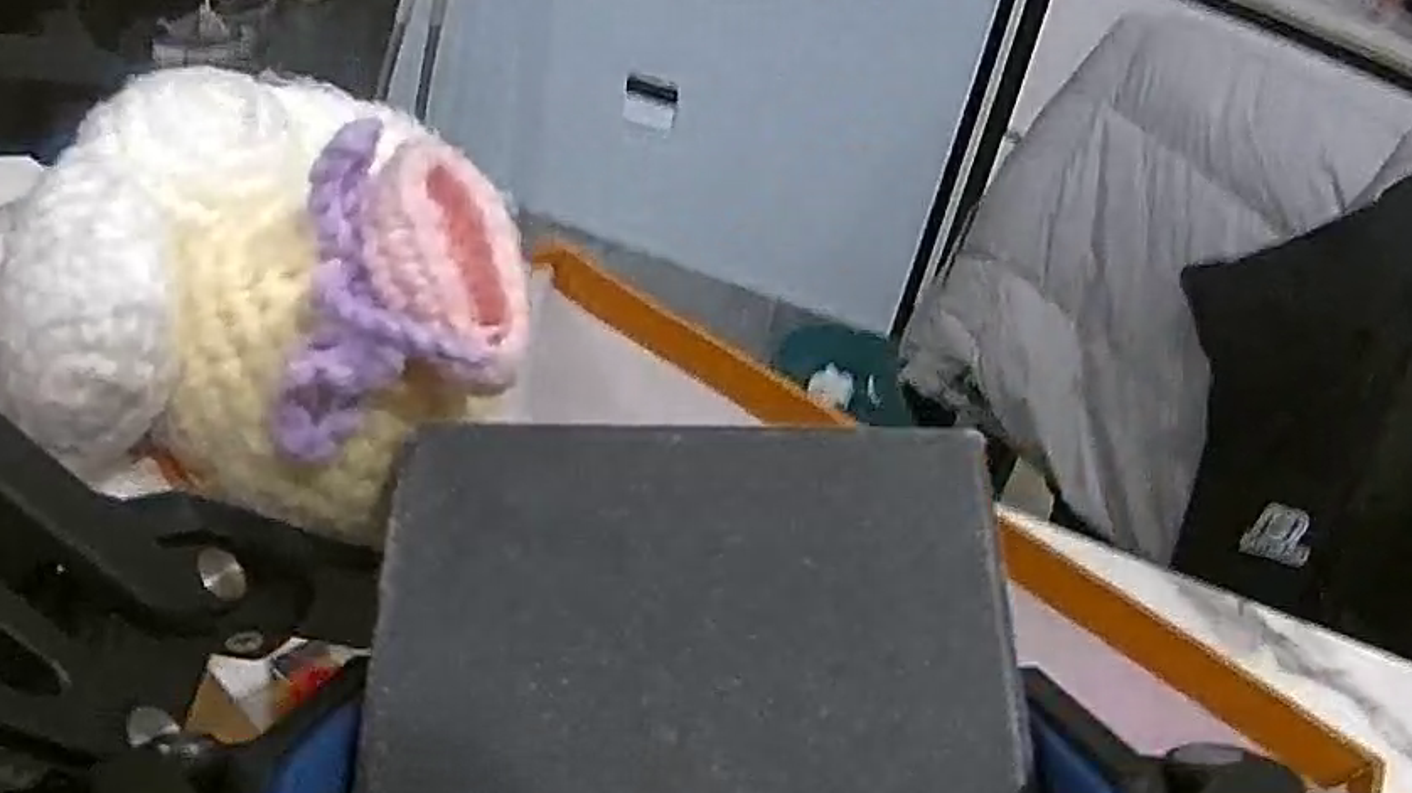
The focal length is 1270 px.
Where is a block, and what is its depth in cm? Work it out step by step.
Position in the image: (689, 699)
Endpoints: (363, 724), (1025, 724)
Size in pixels = 1025 - 363 = 662 px
True size ≈ 6.1 cm
Distance = focal length · true size / size in pixels = 1270 · 6.1 / 662 = 11.7 cm
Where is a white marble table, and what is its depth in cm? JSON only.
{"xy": [1259, 618], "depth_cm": 50.7}
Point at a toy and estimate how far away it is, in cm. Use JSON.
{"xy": [233, 298], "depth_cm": 14.5}
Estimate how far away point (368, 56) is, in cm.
268.2
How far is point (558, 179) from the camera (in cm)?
203.5
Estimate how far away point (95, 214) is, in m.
0.142
